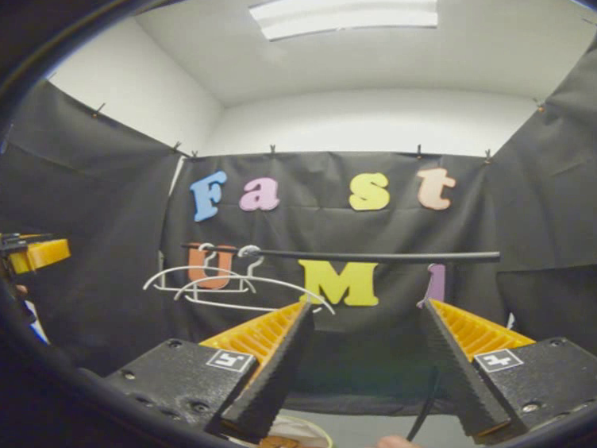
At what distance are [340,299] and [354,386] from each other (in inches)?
20.47

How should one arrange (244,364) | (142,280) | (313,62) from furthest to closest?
(313,62)
(142,280)
(244,364)

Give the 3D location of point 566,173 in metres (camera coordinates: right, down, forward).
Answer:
(0.866, -0.221, 0.508)

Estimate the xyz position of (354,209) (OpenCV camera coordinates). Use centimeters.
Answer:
(28.2, -8.8, 129.9)

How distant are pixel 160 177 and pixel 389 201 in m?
1.23

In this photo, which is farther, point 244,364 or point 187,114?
point 187,114

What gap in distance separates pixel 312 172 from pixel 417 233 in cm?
66.2

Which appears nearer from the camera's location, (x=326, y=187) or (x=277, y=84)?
(x=326, y=187)

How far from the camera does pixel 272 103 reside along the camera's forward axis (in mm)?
2061

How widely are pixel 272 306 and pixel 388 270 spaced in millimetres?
587

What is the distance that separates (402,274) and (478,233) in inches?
18.62

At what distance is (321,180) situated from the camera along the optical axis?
54.29 inches

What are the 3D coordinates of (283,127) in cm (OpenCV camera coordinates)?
(-14.8, -83.6, 189.4)

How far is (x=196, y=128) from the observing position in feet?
6.31

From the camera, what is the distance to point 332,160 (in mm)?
1409

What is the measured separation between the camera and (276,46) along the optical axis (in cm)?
153.5

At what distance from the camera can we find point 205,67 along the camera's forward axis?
5.583ft

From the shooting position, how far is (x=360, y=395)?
1004mm

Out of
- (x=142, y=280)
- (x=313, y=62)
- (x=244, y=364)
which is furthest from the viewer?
(x=313, y=62)

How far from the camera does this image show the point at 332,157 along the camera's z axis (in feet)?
4.64

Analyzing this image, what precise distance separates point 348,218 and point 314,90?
148.9 centimetres

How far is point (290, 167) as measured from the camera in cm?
141.6

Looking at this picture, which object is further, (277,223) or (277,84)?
(277,84)
